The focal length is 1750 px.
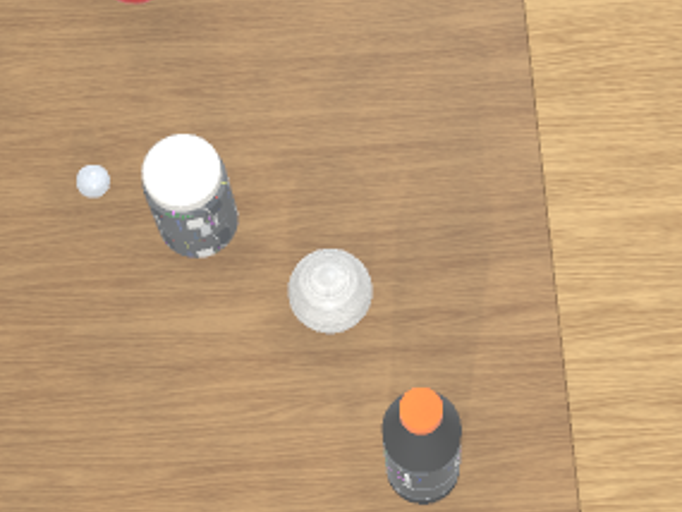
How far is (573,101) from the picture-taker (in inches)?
91.48

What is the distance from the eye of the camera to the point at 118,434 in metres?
1.387

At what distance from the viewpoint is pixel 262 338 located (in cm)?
140.9

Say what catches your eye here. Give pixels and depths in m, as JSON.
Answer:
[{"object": "jar", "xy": [190, 194], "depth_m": 1.334}, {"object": "bottle", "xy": [422, 446], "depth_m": 1.227}, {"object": "ball", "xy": [329, 290], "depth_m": 1.351}]

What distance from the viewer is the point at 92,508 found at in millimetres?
1367

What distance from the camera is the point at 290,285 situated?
4.505ft

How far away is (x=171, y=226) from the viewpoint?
1370 millimetres
